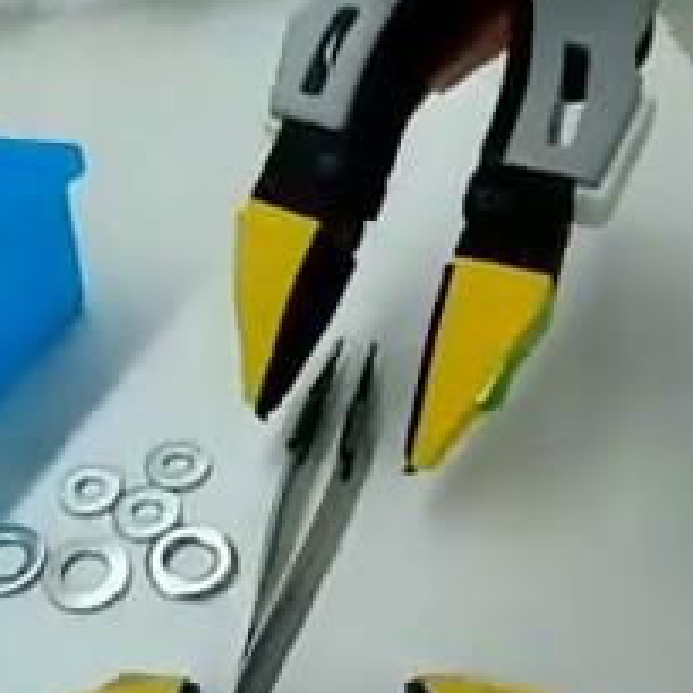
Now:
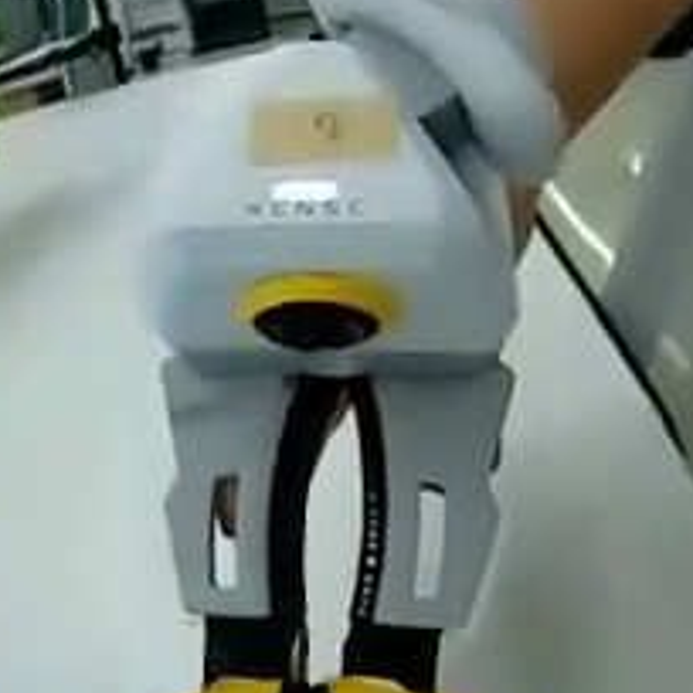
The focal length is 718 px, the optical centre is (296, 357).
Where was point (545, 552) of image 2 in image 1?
[674, 284]
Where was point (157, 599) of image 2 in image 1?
hidden
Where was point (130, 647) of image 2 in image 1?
hidden
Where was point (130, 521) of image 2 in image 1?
hidden
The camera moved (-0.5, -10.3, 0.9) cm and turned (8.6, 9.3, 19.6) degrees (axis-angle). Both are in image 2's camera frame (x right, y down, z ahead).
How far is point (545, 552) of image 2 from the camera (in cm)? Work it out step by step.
In image 1: (674, 284)
Lens distortion: too large to triangulate
Depth ≈ 25.6 cm
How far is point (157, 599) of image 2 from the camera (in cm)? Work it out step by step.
In image 1: hidden, so can't triangulate
Depth ≈ 27.3 cm
